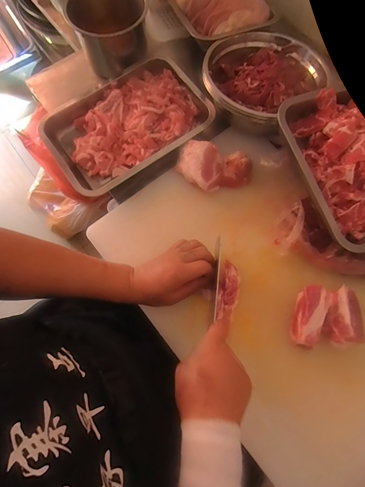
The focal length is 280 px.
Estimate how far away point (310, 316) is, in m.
0.427
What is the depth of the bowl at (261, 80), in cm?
55.1
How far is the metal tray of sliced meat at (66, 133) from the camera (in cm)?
57.2
